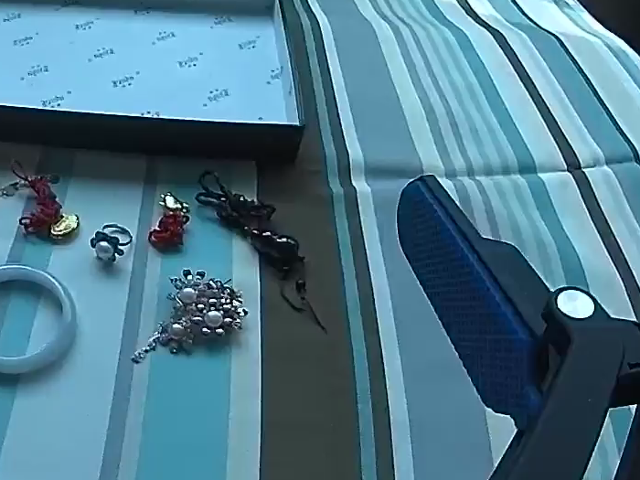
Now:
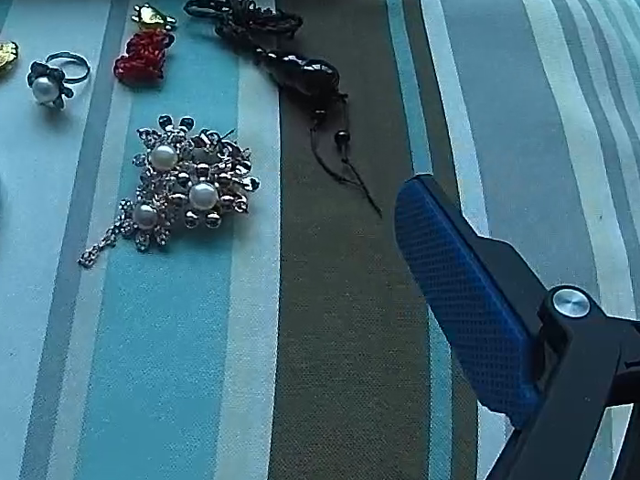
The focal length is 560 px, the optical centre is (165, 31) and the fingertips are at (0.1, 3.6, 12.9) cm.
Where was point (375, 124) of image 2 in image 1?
[322, 277]
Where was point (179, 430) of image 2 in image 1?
[201, 464]
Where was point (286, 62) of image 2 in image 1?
[264, 236]
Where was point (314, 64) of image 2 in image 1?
[283, 238]
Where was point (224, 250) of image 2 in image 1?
[226, 353]
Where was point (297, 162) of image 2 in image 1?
[271, 299]
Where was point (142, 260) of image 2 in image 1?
[173, 358]
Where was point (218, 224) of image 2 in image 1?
[222, 336]
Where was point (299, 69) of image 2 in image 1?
[273, 241]
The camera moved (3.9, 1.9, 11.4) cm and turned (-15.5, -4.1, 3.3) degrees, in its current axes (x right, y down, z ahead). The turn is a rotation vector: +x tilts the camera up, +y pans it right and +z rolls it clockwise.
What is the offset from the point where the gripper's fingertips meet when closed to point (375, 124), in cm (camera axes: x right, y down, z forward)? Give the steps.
Same point in image 1: (322, 277)
Lens distortion: too large to triangulate
Depth ≈ 20.3 cm
Right of the camera ≈ 8.1 cm
Down from the camera ≈ 3.6 cm
Offset = (right, down, depth) - fingertips = (8.1, 3.6, 20.3) - (0.1, 3.6, 12.9) = (8.0, 0.0, 7.4) cm
Is that point where the fingertips would close? no
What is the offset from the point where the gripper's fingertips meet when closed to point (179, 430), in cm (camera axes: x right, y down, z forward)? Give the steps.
Same point in image 1: (201, 464)
Lens distortion: too large to triangulate
Depth ≈ 13.9 cm
Right of the camera ≈ 0.4 cm
Down from the camera ≈ 12.2 cm
Offset = (right, down, depth) - fingertips = (0.4, 12.2, 13.9) - (0.1, 3.6, 12.9) = (0.3, 8.6, 1.0) cm
Is that point where the fingertips would close? no
